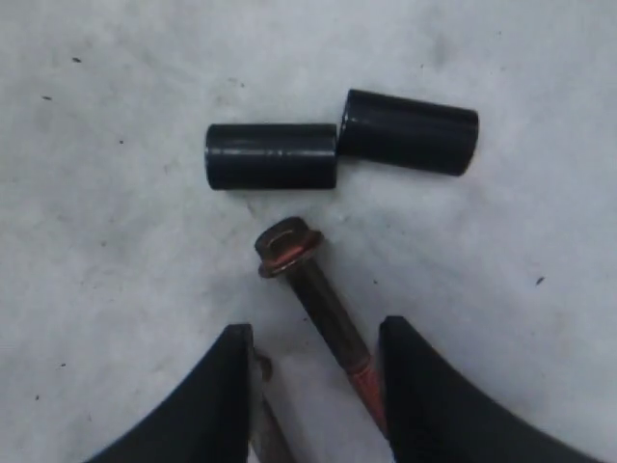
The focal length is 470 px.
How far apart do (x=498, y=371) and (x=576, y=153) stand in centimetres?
6.3

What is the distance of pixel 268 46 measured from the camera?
12.2 centimetres

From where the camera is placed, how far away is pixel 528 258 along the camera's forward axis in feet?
0.423

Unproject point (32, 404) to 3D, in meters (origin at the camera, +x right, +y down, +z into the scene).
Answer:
(-0.082, 0.057, 0.141)

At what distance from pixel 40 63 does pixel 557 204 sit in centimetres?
14.2

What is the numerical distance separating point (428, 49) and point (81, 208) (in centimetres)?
10.2

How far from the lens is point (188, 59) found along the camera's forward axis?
0.406 ft

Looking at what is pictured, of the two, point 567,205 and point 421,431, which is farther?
point 567,205

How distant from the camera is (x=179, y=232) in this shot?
0.430 feet

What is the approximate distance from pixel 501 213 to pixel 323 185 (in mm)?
50

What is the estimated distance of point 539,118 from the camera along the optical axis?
4.84 inches

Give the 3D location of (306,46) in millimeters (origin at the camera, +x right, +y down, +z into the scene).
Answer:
(-1, -42, 122)

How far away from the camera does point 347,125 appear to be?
4.35 inches

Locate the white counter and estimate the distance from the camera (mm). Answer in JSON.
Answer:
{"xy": [115, 290], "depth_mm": 134}

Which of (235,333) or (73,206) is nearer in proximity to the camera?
(235,333)

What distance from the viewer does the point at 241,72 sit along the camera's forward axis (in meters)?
0.124

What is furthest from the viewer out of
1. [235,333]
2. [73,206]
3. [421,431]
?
[73,206]

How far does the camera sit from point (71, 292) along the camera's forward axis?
0.442 ft
